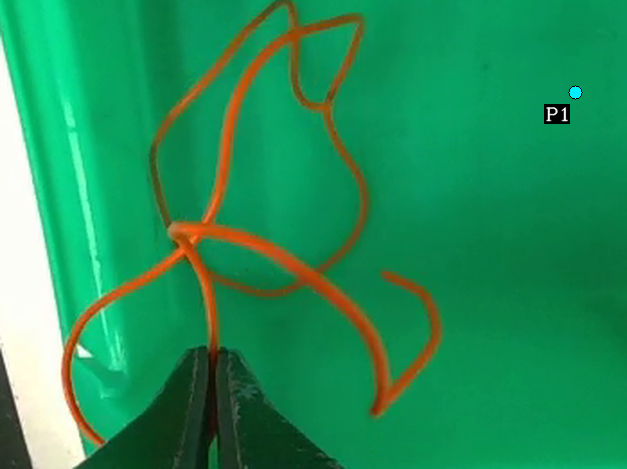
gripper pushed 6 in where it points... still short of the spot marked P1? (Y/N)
N
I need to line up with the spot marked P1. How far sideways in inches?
3.5 right
